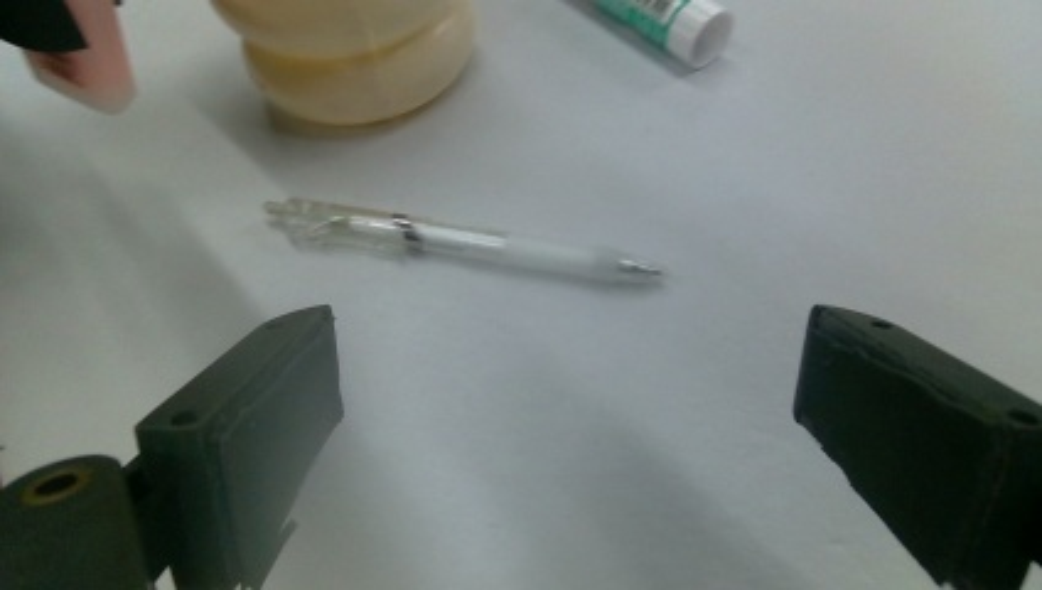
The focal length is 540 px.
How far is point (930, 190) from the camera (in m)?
0.190
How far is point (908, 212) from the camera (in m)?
0.185
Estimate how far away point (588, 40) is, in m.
0.254
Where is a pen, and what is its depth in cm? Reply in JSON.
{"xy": [320, 224], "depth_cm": 19.4}
